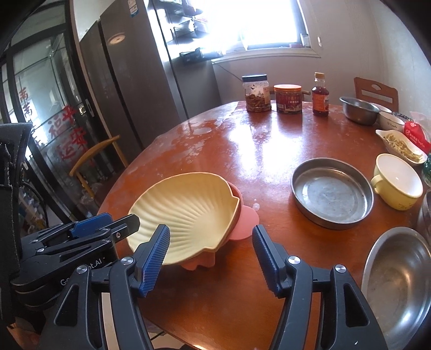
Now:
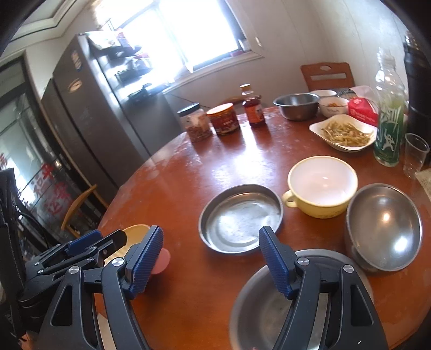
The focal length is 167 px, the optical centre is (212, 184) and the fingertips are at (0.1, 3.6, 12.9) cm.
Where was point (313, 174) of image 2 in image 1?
[388, 170]
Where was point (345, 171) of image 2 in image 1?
[411, 176]
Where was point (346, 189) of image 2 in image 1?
[411, 190]
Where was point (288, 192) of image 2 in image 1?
[378, 175]
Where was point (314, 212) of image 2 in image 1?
[397, 201]
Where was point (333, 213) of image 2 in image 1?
[408, 205]
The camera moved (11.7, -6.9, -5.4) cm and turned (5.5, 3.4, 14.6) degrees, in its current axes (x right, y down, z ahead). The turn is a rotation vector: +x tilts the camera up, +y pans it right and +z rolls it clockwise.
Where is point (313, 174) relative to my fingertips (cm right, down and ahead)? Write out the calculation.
Same point in image 1: (388, 170)
Lens distortion: too large to triangulate
Depth ≈ 24.2 cm
Right of the camera ≈ 16.9 cm
Down from the camera ≈ -1.7 cm
From the fingertips = (right, down, depth) - fingertips = (16.9, -1.7, 24.2) - (0.1, 3.6, 12.9) = (16.8, -5.3, 11.3) cm
Would the fingertips close on that exact spot? no
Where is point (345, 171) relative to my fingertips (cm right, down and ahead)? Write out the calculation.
Same point in image 1: (411, 176)
Lens distortion: too large to triangulate
Depth ≈ 20.0 cm
Right of the camera ≈ 21.0 cm
Down from the camera ≈ -1.9 cm
From the fingertips = (right, down, depth) - fingertips = (21.0, -1.9, 20.0) - (0.1, 3.6, 12.9) = (20.9, -5.5, 7.1) cm
Would the fingertips close on that exact spot? no
